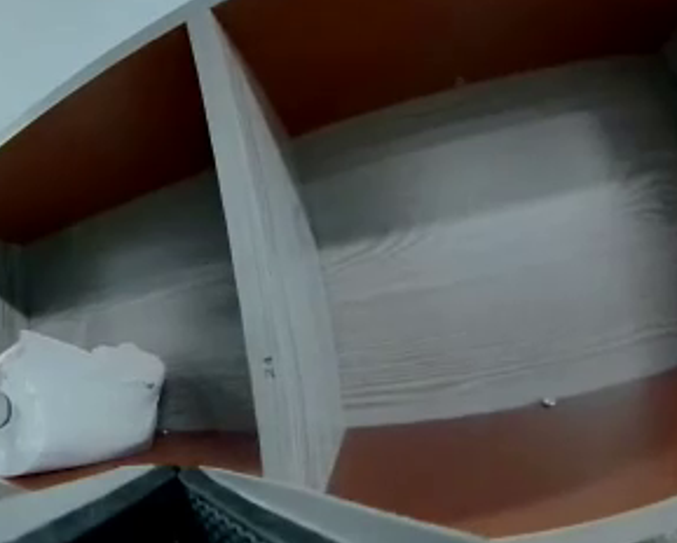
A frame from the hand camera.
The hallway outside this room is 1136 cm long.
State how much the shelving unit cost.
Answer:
Can't tell from the photo.
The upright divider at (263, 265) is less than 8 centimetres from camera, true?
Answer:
No.
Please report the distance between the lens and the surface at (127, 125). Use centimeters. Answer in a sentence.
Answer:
That's 17.4 centimetres.
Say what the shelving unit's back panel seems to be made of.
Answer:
Wood or wood-look board.
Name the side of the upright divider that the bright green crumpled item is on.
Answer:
Left, but it's white, not green.
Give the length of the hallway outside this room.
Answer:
The hallway outside this room is 1136 cm long.
